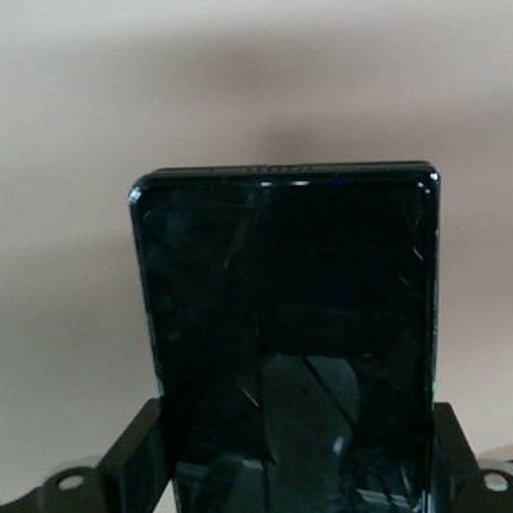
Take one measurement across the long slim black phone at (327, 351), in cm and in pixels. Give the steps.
True span ≈ 7.1 cm
Edge pixels: (153, 351), (433, 351)
Span in pixels = 433 − 153 = 280 px
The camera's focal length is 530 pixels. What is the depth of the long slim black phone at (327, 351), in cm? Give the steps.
Distance = focal length × true span ÷ span in pixels = 530 × 7.1 ÷ 280 = 13.4 cm
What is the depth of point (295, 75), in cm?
25.0
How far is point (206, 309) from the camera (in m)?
0.13
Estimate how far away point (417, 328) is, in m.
0.13
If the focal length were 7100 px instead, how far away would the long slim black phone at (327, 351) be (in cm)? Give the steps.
Distance = focal length × true span ÷ span in pixels = 7100 × 7.1 ÷ 280 = 180.0 cm
